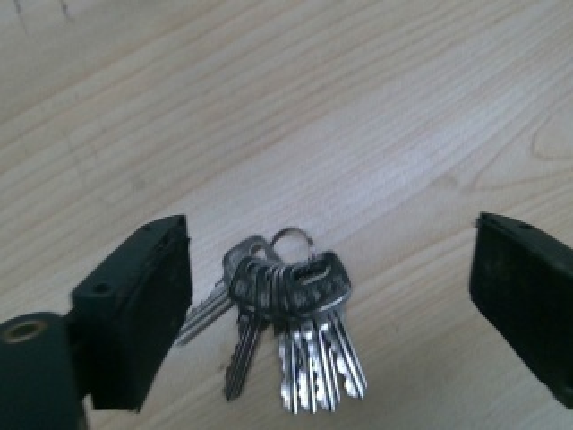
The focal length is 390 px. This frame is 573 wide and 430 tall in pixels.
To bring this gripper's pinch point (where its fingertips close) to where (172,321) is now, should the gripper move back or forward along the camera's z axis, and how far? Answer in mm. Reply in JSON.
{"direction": "back", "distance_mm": 24}

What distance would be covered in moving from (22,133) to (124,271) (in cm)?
13.7

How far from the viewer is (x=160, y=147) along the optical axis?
162 millimetres

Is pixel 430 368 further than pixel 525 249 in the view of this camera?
Yes

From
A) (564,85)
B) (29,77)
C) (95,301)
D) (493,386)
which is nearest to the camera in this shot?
(95,301)

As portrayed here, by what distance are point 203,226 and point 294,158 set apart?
4.5 cm

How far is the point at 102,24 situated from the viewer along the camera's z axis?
17.9 cm

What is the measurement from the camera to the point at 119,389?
71 mm

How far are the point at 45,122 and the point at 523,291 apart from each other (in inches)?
7.39

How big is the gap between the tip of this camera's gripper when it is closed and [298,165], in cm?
5.1

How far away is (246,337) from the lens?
0.142 meters

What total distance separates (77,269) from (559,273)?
0.157m

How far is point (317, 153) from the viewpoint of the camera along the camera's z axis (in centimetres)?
15.6

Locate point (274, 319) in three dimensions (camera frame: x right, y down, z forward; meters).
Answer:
(-0.004, 0.038, 0.142)

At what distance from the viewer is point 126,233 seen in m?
0.155

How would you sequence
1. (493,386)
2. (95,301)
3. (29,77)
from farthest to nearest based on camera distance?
(29,77), (493,386), (95,301)

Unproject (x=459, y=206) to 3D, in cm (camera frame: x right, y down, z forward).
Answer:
(6.6, -0.3, 14.7)

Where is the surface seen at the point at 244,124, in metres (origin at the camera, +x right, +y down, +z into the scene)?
(-0.017, -0.038, 0.162)

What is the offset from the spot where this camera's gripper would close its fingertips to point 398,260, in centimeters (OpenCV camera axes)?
(3.0, 1.1, 3.2)

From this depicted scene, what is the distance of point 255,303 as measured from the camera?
0.471 feet

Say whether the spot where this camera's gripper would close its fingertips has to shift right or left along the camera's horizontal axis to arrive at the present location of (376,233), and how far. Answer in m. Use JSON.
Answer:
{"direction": "right", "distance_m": 0.023}

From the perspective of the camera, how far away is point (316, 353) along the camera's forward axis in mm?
138

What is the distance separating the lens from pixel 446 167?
0.151 metres

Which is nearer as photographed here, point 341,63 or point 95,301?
point 95,301

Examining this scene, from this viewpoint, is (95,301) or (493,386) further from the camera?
(493,386)

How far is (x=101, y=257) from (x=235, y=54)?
0.102m

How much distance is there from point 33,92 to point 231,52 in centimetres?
9.1
